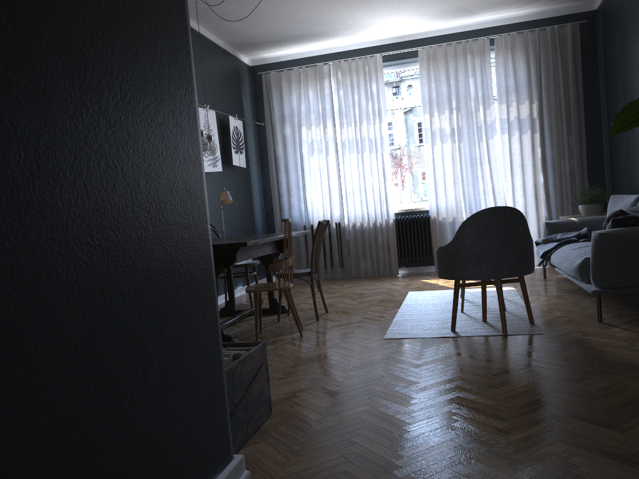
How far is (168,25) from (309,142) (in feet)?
18.4

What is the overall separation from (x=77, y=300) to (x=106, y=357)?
0.16 metres

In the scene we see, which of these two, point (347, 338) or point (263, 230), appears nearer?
point (347, 338)

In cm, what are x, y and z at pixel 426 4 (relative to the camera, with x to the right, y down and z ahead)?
(114, -261, 591)

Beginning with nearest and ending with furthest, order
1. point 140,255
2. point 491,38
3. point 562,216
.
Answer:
point 140,255 → point 562,216 → point 491,38

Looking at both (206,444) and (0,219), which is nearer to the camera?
(0,219)

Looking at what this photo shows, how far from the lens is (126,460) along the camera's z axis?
1271 mm

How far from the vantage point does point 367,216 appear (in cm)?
709

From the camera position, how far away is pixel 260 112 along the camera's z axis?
24.6 feet

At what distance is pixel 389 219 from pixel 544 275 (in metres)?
2.05

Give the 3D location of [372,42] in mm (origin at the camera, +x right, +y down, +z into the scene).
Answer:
(672, -2622, 7053)

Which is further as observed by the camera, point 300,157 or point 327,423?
point 300,157

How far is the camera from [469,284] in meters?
3.69

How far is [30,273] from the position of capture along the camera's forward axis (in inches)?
40.6

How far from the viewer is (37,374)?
3.38ft

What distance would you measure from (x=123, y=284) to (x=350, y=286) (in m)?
5.19

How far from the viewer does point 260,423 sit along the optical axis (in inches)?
90.1

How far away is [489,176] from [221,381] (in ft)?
18.4

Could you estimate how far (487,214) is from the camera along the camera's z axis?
11.1ft

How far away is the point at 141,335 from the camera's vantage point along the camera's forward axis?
1.36m

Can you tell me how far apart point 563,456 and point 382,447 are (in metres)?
0.60

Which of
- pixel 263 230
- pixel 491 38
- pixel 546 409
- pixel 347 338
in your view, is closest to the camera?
pixel 546 409

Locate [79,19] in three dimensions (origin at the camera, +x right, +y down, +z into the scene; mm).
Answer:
(-530, -505, 1222)
